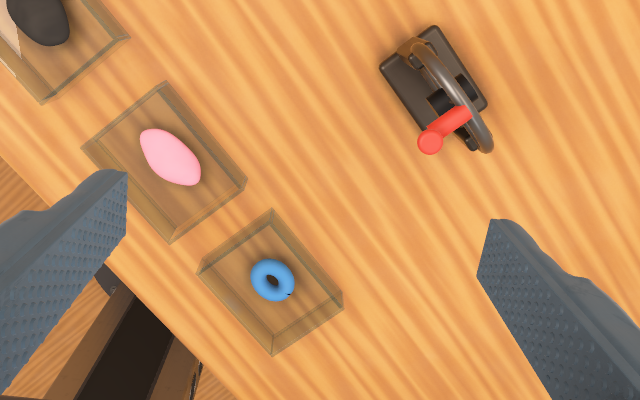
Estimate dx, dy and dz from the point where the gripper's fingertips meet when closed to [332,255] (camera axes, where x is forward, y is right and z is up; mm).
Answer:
(435, 18, -53)

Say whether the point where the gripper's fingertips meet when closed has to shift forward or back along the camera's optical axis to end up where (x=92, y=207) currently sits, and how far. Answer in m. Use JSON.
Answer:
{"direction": "back", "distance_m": 0.042}

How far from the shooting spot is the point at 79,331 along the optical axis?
151.4 centimetres

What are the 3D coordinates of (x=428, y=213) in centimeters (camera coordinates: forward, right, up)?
(62.8, 11.8, -1.5)

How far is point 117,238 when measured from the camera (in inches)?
7.68

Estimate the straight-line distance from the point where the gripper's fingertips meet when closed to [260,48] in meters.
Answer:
0.40

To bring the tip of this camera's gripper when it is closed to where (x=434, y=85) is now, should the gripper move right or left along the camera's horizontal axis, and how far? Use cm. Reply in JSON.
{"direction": "right", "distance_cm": 11.2}

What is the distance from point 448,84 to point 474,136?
0.07 metres

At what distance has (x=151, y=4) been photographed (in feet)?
1.81

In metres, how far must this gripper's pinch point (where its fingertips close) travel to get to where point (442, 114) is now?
0.32

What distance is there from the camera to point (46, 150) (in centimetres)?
59.8

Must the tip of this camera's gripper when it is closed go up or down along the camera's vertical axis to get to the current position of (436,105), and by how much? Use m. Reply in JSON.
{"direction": "up", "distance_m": 0.090}

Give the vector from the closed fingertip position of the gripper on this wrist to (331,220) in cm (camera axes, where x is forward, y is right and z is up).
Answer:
(42.1, 1.7, -1.3)

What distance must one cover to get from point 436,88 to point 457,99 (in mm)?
102

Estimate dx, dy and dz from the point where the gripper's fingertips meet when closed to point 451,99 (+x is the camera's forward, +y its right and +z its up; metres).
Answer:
(0.242, 0.107, 0.088)

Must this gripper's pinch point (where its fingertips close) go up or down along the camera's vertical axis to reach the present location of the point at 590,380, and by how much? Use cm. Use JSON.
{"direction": "down", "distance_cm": 3.2}

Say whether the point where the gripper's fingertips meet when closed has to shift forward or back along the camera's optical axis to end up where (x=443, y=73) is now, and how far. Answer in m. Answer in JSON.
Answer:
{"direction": "forward", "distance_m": 0.241}

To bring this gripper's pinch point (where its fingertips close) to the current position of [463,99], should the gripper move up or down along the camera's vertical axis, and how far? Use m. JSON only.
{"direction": "up", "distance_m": 0.087}

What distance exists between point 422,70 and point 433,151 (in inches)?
4.70

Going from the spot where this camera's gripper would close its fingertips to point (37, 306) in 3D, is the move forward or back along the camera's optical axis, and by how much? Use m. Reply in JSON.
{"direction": "back", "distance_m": 0.072}
